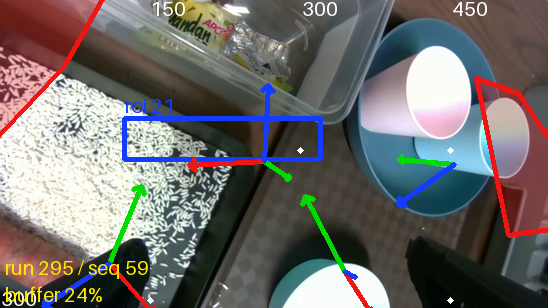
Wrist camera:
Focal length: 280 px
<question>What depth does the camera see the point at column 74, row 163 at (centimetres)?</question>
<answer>21.0 centimetres.</answer>
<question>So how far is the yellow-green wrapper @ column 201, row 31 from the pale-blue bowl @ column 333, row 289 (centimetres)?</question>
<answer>25.1 centimetres.</answer>
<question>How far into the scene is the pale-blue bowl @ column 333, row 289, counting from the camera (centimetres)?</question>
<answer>24.4 centimetres.</answer>
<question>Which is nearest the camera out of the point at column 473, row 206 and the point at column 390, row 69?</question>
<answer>The point at column 390, row 69.</answer>
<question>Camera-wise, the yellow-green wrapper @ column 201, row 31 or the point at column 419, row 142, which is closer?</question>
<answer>The yellow-green wrapper @ column 201, row 31.</answer>
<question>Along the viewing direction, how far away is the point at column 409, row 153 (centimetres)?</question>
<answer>32.7 centimetres.</answer>
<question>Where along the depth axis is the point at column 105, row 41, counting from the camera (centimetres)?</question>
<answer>22.1 centimetres.</answer>
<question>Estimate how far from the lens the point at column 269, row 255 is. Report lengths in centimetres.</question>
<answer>26.8 centimetres.</answer>
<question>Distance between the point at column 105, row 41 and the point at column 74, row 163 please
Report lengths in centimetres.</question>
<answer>10.0 centimetres.</answer>
